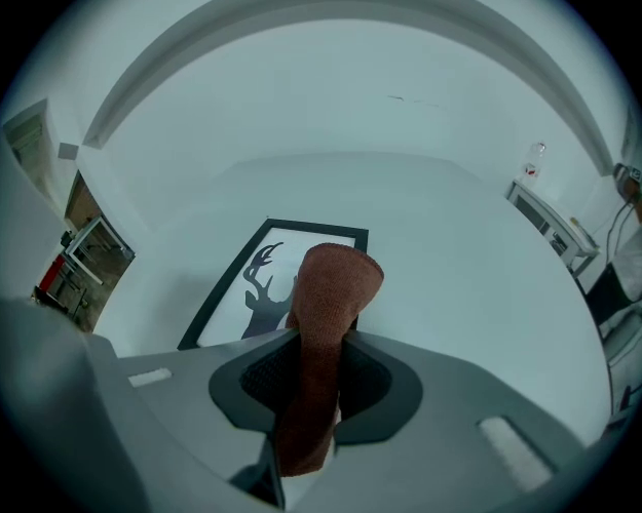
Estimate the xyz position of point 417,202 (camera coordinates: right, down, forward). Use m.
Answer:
(0.209, -0.117, 0.294)

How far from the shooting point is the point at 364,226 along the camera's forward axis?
0.248m

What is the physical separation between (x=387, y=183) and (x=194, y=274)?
45.2 cm

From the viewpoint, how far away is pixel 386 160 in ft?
1.593

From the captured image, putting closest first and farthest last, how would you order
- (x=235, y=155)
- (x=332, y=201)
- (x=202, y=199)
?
(x=332, y=201)
(x=202, y=199)
(x=235, y=155)

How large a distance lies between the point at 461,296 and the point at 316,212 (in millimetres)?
264

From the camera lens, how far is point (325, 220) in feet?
0.867

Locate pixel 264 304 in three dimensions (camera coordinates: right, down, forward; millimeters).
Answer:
(-55, 47, 143)

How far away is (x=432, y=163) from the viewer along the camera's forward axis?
487 millimetres

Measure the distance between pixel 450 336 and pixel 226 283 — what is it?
25.9cm

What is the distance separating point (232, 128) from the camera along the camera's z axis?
0.538 metres

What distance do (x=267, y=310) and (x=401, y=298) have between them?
147 mm

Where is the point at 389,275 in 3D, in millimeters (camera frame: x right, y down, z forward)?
(87, 24, 186)

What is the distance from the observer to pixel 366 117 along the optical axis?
1.607 ft

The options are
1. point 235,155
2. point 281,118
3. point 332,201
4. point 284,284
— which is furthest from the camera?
point 235,155

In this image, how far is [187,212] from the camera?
13.60 inches

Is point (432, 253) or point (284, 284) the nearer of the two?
point (284, 284)

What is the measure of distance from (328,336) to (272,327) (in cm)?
6.5

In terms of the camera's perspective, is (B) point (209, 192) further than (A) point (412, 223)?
Yes

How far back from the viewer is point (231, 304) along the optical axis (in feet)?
0.472

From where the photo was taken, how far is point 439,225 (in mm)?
246

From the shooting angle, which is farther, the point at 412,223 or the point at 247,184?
the point at 247,184

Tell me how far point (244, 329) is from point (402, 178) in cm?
48.5
